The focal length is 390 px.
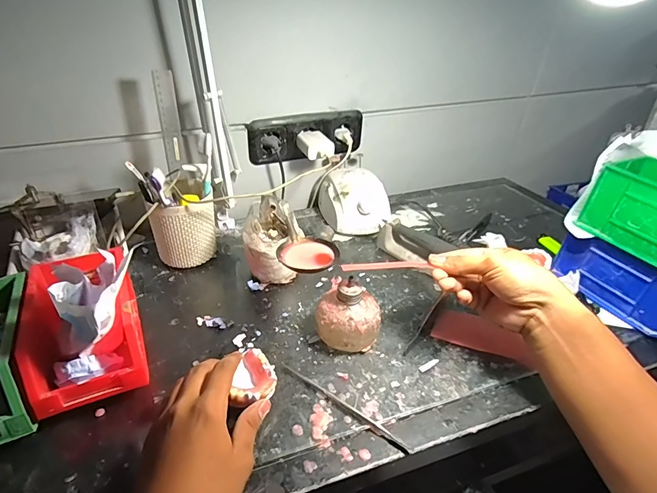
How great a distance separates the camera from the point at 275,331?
0.485 m

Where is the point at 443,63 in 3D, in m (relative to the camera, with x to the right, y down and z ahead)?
(0.195, -0.315, 0.697)

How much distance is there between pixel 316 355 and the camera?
458 mm

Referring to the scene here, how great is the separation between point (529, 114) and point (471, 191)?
0.237 meters

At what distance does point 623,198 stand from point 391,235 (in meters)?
0.290

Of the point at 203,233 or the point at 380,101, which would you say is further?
the point at 380,101

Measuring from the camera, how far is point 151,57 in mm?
552

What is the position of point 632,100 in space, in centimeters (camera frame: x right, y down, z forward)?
(71.9, -34.9, 100.4)

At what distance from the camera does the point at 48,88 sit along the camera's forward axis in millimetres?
535

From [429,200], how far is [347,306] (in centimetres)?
44.0

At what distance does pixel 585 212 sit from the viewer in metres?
0.538

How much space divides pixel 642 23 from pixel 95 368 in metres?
1.139

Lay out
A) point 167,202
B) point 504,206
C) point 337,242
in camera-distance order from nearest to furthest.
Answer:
point 167,202 < point 337,242 < point 504,206

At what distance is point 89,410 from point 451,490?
0.401 m

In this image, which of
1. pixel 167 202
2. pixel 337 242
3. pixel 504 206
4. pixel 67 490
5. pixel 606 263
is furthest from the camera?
pixel 504 206

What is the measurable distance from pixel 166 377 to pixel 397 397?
250mm

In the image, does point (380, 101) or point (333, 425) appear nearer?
point (333, 425)

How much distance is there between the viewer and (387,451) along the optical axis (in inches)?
14.67

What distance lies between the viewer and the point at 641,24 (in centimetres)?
85.5

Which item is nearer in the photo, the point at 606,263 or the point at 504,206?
the point at 606,263

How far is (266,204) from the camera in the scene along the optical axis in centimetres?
53.7

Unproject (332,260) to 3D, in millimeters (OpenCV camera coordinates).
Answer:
(4, 16, 447)

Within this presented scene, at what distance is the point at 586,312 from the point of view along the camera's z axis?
388 mm
